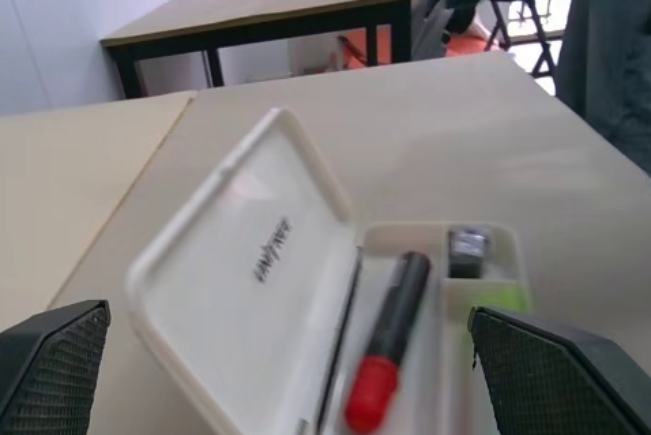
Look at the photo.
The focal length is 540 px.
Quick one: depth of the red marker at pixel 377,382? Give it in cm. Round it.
21 cm
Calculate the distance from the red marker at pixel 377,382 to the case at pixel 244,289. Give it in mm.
65 mm
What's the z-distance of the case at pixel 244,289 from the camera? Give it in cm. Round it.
21 cm
